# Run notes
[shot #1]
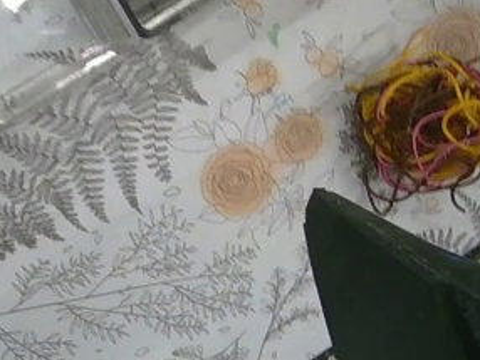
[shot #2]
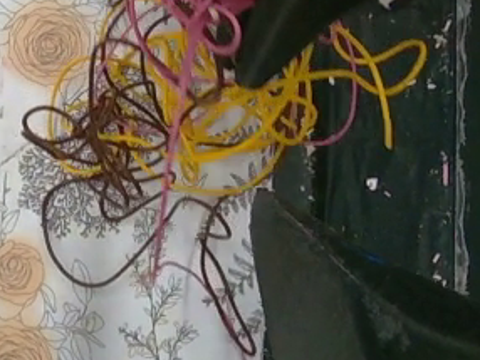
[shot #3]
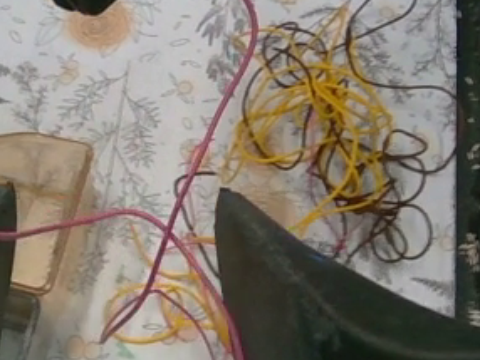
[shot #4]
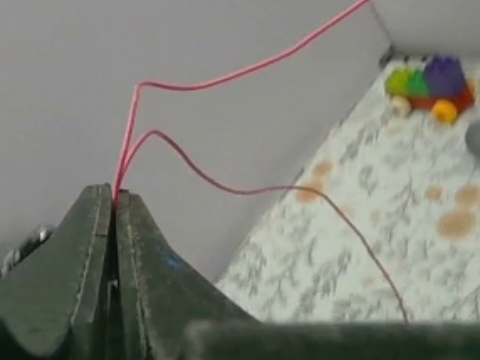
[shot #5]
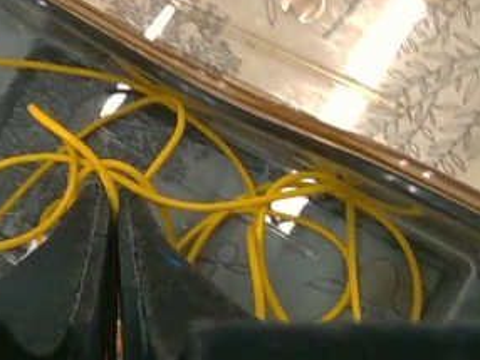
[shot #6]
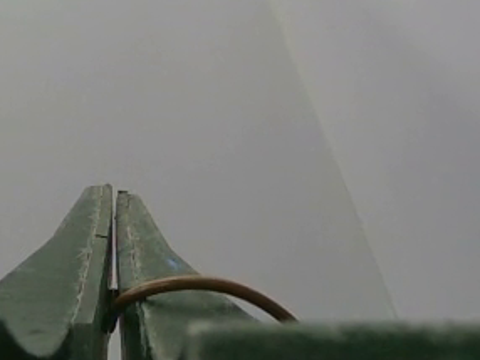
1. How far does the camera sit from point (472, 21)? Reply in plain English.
It's roughly 69cm from the lens.
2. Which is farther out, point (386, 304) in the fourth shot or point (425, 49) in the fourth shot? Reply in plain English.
Point (425, 49) in the fourth shot is deeper.
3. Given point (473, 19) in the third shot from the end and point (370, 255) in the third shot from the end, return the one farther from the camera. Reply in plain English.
Point (473, 19) in the third shot from the end is more distant.
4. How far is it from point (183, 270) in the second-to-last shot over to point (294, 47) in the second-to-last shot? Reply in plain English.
Just about 12cm.
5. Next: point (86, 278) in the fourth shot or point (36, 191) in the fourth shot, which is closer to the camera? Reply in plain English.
Point (86, 278) in the fourth shot is closer to the camera.
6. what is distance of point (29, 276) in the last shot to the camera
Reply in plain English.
9cm or so.
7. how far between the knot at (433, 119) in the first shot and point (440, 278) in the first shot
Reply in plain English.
It comes to 25cm.
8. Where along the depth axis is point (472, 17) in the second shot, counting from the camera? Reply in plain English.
34cm, roughly.
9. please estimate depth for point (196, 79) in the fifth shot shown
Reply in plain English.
Estimated at 16cm.
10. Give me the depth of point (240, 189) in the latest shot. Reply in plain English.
78cm, roughly.
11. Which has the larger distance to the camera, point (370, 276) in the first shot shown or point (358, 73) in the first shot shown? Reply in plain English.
Point (358, 73) in the first shot shown is the more distant one.
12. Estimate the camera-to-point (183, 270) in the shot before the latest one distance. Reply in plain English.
10cm or so.
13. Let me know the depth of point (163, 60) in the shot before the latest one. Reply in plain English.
Its depth is about 16cm.
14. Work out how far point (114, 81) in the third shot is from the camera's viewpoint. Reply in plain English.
42cm from the camera.
